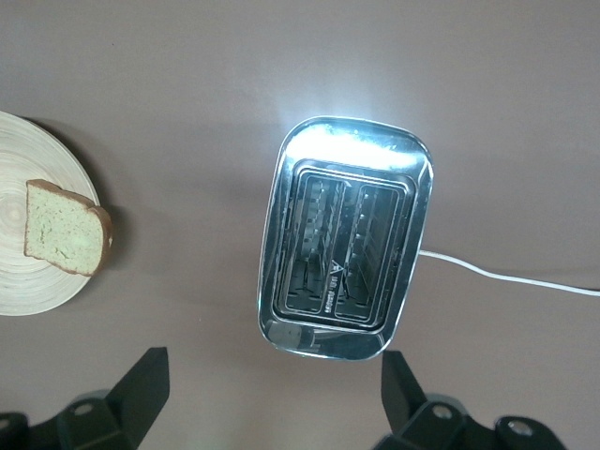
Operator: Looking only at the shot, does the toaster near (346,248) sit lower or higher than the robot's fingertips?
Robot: higher
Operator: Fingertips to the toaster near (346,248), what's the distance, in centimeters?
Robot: 20.8
